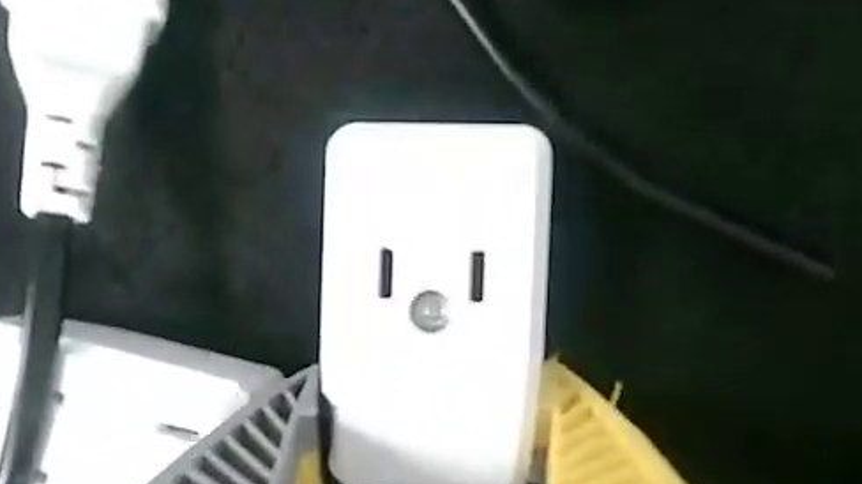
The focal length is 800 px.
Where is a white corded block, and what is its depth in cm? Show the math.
Pixel: (437, 207)
Edges: (321, 328), (543, 337)
Size in the image = sqrt((543 - 321)^2 + (337 - 328)^2) = 222 px
Real size ≈ 3.0 cm
Depth = focal length * real size / size in the image = 800 * 3.0 / 222 = 10.8 cm
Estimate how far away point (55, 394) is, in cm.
11.9
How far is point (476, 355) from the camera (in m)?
0.11
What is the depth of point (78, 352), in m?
0.12
